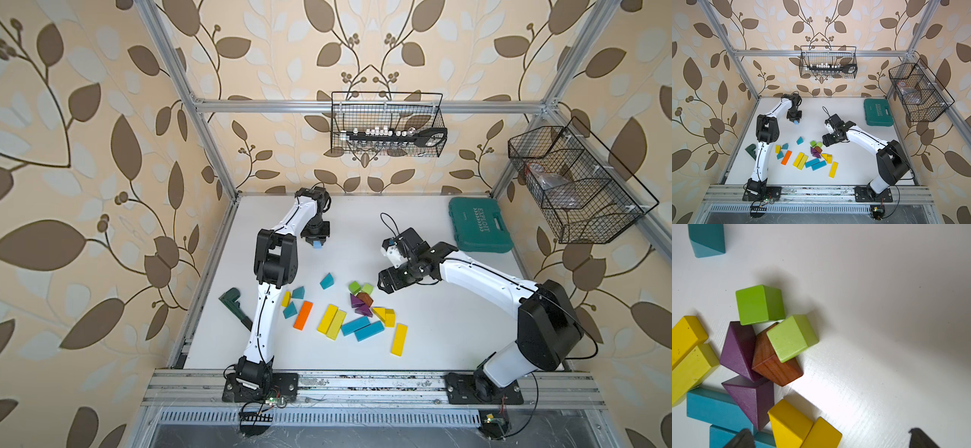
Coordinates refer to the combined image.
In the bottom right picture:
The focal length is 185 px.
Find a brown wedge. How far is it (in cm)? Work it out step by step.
Pixel: (777, 369)
Edge pixels: (758, 335), (785, 385)
Apparent span = √((785 − 758)² + (385 − 335)²) = 57 px
Actual span ≈ 5.5 cm
Depth = focal length × actual span / apparent span = 185 × 5.5 / 57 = 17.9 cm
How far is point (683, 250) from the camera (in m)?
0.207
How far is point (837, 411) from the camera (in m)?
0.186
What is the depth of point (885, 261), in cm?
16.3
